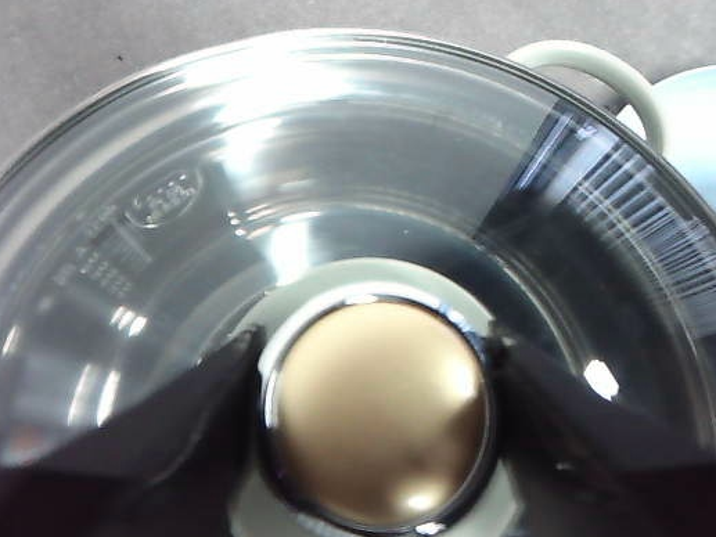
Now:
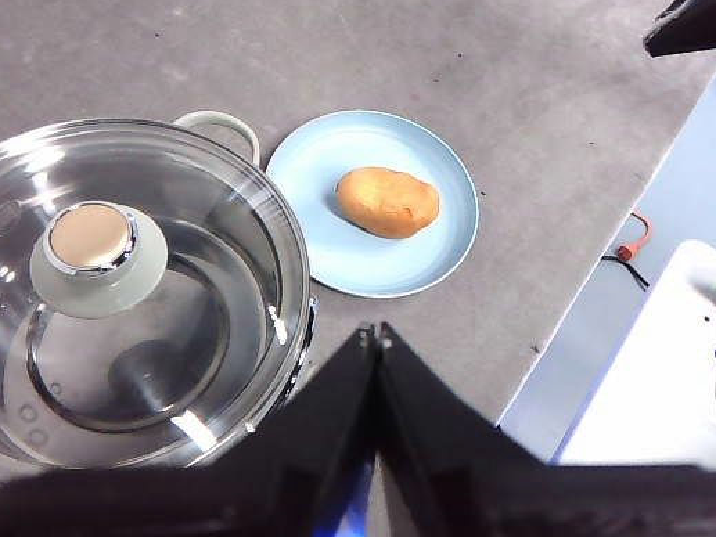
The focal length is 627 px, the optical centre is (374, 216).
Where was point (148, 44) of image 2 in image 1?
out of view
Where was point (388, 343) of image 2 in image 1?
on the gripper
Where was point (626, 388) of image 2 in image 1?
out of view
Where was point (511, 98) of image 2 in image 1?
out of view
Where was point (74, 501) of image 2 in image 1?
on the gripper
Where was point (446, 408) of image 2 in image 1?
on the gripper
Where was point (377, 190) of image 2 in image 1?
out of view
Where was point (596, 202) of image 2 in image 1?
out of view
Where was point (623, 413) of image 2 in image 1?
out of view
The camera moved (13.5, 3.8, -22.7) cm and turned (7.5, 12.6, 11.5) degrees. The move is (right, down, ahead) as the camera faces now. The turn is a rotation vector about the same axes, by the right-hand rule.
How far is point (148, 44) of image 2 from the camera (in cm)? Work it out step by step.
In image 1: out of view, so can't triangulate
Depth ≈ 65.6 cm
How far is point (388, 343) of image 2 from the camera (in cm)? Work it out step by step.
In image 1: it moves with the camera, so can't triangulate
Depth ≈ 11.7 cm
